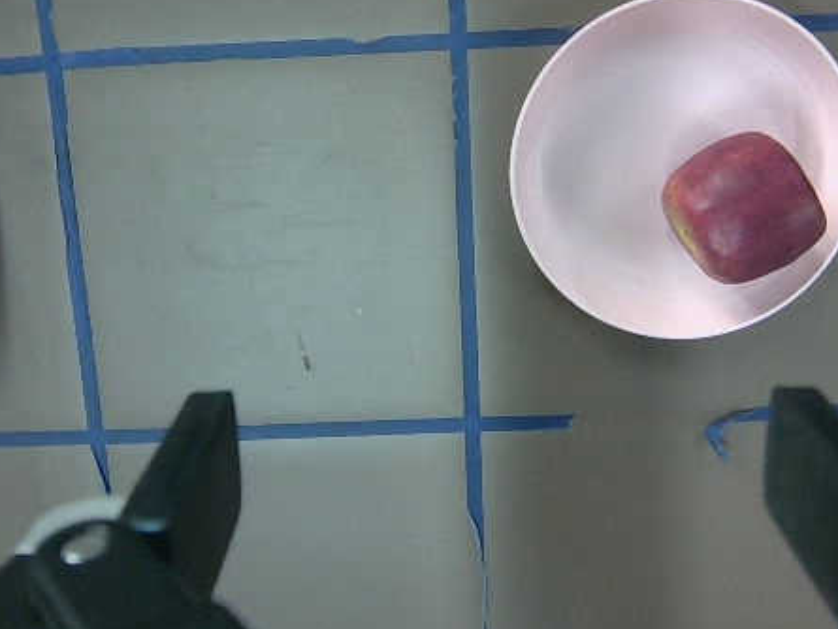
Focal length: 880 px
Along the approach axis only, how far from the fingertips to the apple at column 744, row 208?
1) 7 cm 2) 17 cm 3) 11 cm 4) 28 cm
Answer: 4
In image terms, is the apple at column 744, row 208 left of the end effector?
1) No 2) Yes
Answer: 1
